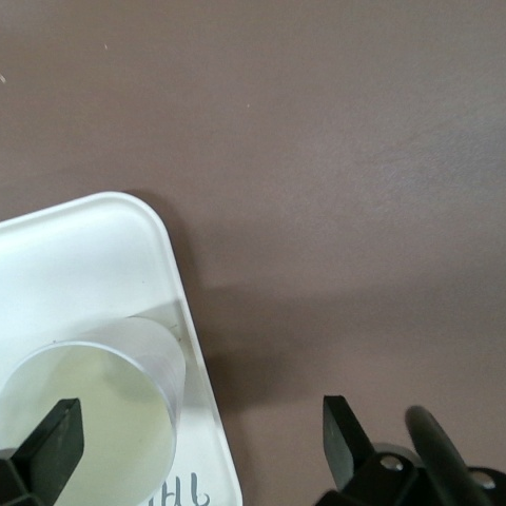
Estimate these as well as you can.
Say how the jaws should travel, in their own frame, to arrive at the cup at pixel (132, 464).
left: 3.4 centimeters, down: 4.1 centimeters, forward: 2.1 centimeters
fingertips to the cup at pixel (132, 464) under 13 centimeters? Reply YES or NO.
YES
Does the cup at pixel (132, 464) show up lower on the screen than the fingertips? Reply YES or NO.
YES
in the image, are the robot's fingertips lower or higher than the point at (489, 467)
higher
